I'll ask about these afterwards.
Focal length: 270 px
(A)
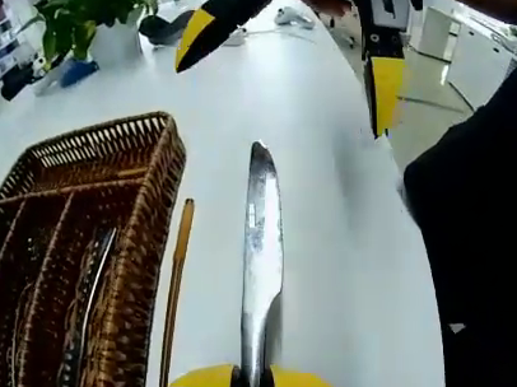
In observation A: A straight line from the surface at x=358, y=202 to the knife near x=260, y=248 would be 14.3 centimetres long.
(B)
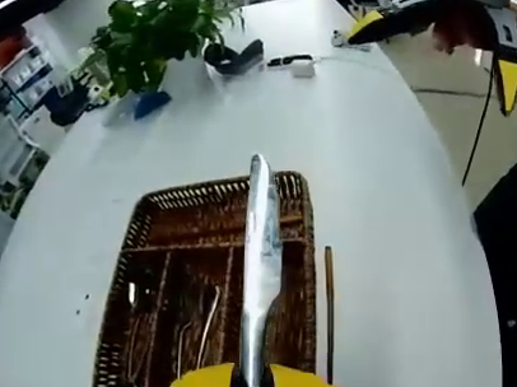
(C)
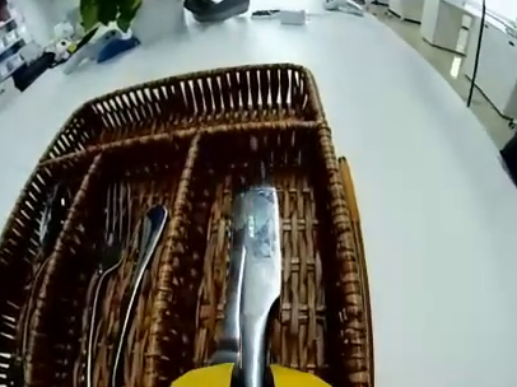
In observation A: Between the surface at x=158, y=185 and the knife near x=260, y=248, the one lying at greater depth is the surface at x=158, y=185.
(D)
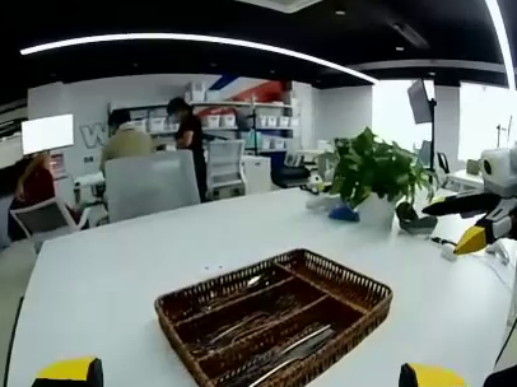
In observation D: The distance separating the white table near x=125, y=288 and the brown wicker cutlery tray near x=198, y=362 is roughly 33.5 centimetres.
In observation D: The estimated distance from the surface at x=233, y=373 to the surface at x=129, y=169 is 111.0 centimetres.
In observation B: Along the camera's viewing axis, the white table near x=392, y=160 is 37.3 centimetres out.
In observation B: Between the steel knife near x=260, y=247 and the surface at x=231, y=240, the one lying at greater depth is the surface at x=231, y=240.
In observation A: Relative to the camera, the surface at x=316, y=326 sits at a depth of 17.0 centimetres.
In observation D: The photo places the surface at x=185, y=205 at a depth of 126.8 centimetres.
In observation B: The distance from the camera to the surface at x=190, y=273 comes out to 33.3 centimetres.
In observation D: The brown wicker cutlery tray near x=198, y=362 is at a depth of 28.2 centimetres.
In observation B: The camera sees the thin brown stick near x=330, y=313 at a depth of 26.3 centimetres.
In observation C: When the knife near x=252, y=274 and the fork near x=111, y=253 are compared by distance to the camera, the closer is the knife.
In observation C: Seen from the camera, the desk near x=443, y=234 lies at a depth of 16.6 centimetres.
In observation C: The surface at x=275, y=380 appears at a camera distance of 8.0 centimetres.
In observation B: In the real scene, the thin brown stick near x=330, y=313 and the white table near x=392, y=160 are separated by 24.8 centimetres, point to point.
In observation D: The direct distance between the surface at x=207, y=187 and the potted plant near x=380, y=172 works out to 237.1 centimetres.
